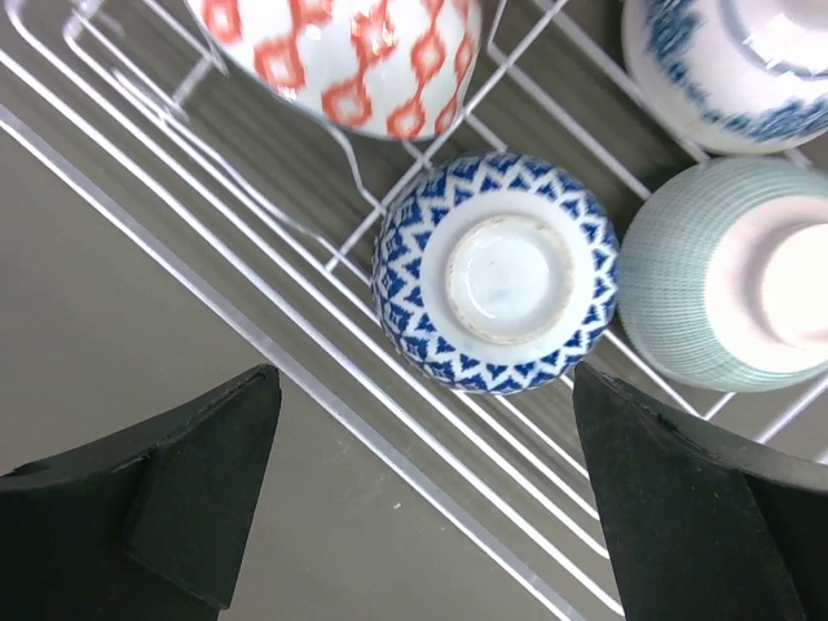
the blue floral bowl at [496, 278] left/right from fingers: right by 1.1 in
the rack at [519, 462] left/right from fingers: right by 2.1 in
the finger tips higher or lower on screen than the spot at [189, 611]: higher
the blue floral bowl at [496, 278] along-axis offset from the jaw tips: 2.0 in
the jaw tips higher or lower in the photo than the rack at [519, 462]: higher
